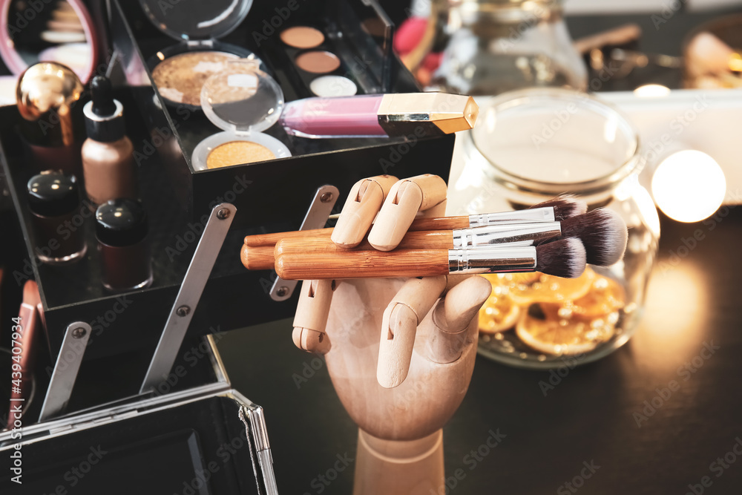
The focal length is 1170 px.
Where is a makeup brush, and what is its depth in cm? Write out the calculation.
Location: (580, 227)
Endpoints: (242, 251), (625, 230)
Apparent span = sqrt((625 - 242)^2 + (251 - 230)^2) = 384 px
Real span: about 15.1 cm
Distance = focal length * real span / apparent span = 1170 * 15.1 / 384 = 46.0 cm
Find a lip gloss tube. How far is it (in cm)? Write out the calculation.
Location: (381, 115)
Endpoints: (280, 119), (478, 110)
Apparent span = sqrt((478 - 280)^2 + (119 - 110)^2) = 198 px
Real span: about 8.8 cm
Distance = focal length * real span / apparent span = 1170 * 8.8 / 198 = 52.0 cm
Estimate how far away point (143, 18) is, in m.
0.606
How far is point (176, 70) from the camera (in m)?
0.594
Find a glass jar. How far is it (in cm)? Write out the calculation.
Location: (539, 173)
Endpoints: (547, 88), (572, 362)
Apparent span = sqrt((572 - 547)^2 + (362 - 88)^2) = 275 px
Real span: about 15.4 cm
Distance = focal length * real span / apparent span = 1170 * 15.4 / 275 = 65.5 cm
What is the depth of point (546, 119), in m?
0.671
